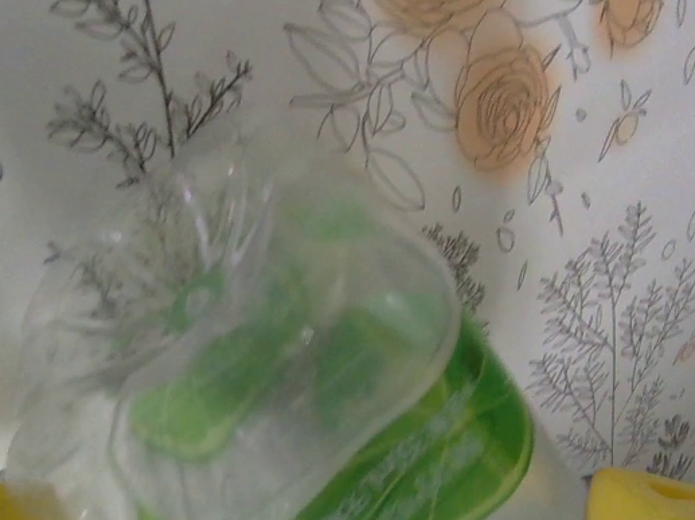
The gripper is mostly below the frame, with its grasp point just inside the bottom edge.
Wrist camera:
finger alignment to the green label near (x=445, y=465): 0.02 m to the right, 0.02 m up.
